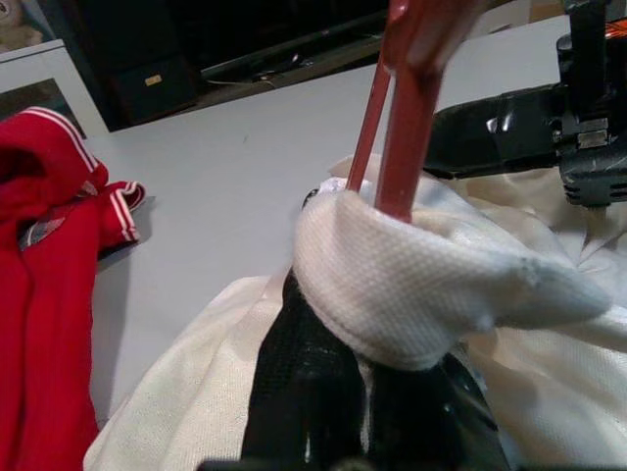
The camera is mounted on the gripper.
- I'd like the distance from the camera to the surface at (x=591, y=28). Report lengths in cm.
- 13.3 cm
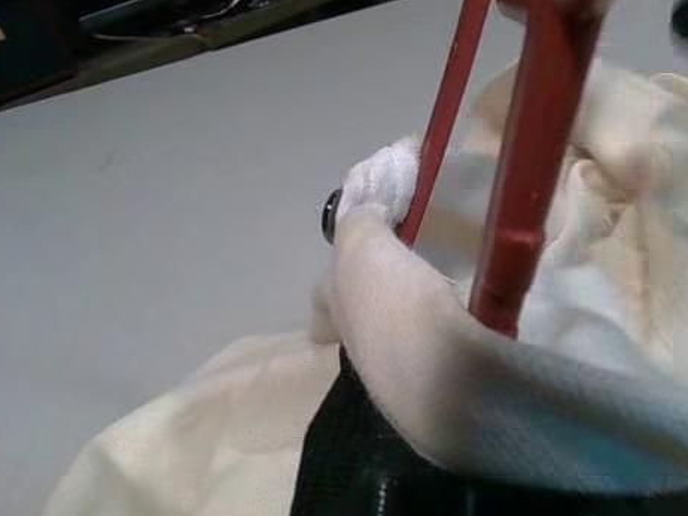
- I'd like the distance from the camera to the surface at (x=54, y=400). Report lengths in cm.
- 26.1 cm
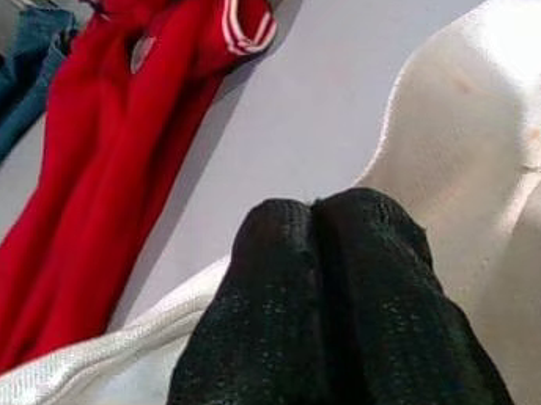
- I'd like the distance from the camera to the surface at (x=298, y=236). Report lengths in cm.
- 8.0 cm
